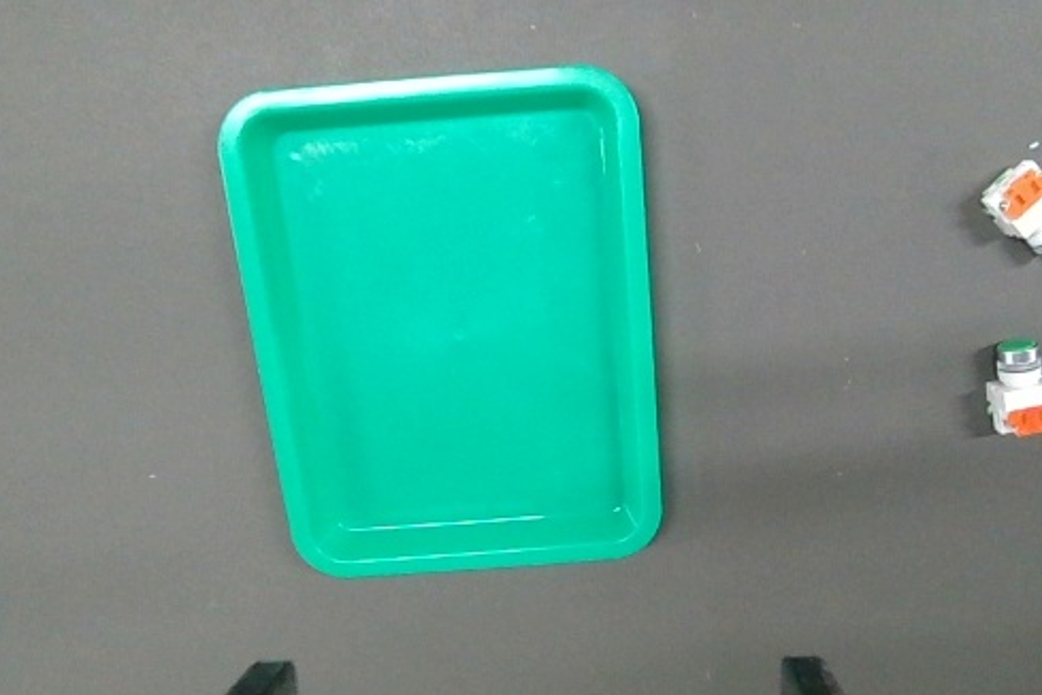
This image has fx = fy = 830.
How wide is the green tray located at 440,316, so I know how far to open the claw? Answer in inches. About 10 in across.
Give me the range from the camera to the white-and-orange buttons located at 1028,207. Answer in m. Roughly 0.53 m.
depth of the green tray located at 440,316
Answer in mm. It's about 572 mm away.
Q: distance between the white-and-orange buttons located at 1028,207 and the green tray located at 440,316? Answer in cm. My estimate is 39 cm.
